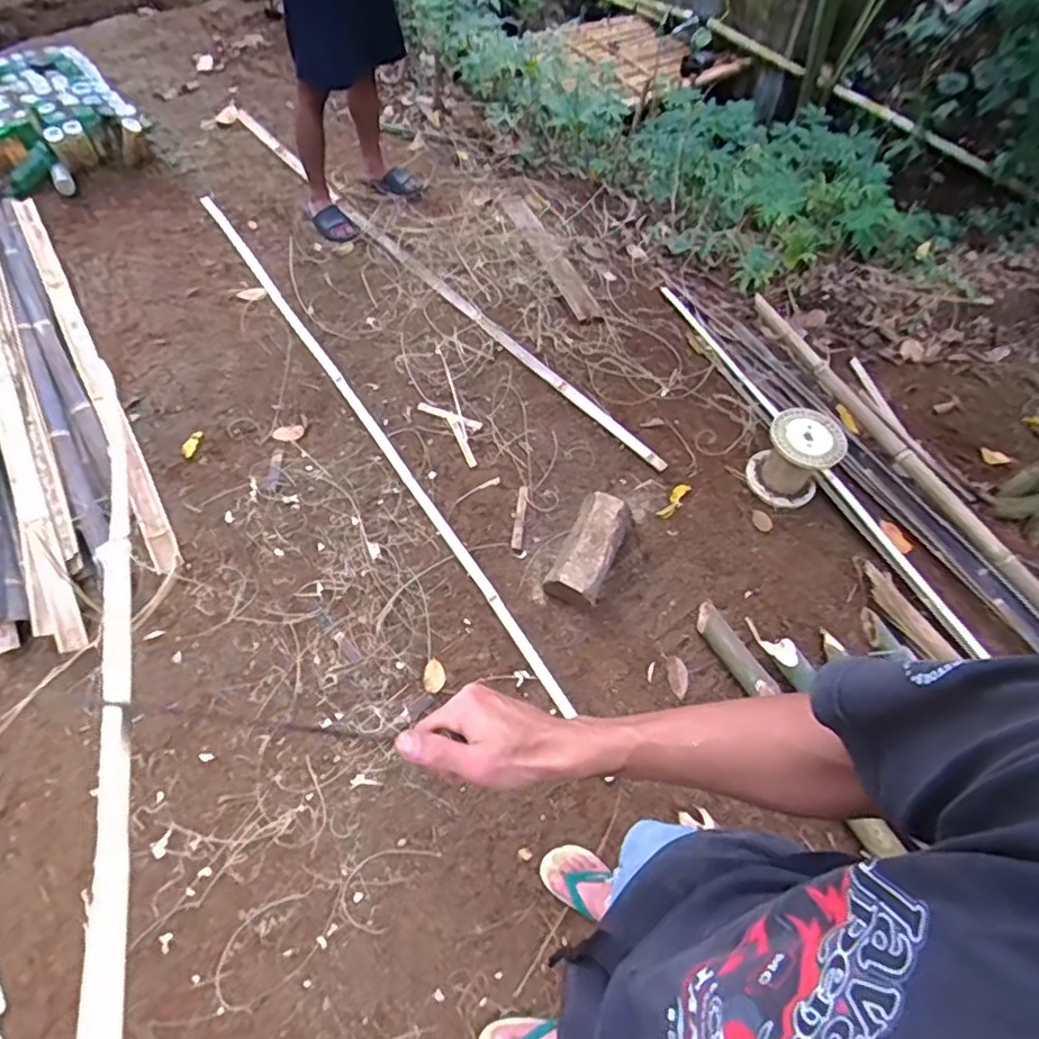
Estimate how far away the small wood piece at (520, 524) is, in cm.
181.8
